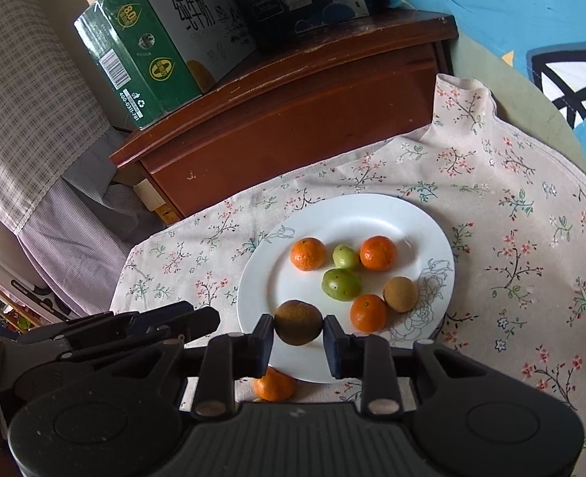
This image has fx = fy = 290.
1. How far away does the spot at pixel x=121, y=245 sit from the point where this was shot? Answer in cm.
approx. 57.0 cm
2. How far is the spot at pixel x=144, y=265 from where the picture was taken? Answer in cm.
approx. 43.3 cm
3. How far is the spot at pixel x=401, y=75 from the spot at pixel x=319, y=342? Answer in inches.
approx. 12.4 in
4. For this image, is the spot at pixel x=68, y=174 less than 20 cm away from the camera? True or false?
false
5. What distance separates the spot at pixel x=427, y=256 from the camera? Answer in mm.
approx. 238 mm
